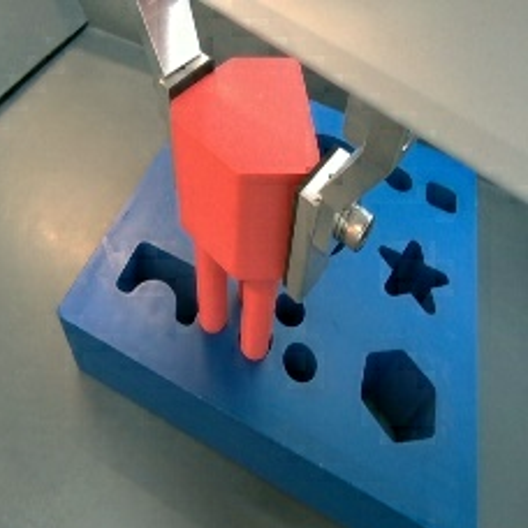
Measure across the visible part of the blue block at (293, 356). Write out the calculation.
Physical size ~ 24.2 cm
Edge pixels: (75, 356), (475, 356)
Size in pixels = 475 - 75 = 400 px
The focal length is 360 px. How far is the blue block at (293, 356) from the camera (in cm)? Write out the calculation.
Depth = focal length * physical size / size in pixels = 360 * 24.2 / 400 = 21.8 cm
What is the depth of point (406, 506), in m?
0.170
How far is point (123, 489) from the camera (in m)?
0.211
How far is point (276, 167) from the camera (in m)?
0.113
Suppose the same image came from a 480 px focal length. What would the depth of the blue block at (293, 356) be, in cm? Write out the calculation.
Depth = focal length * physical size / size in pixels = 480 * 24.2 / 400 = 29.0 cm
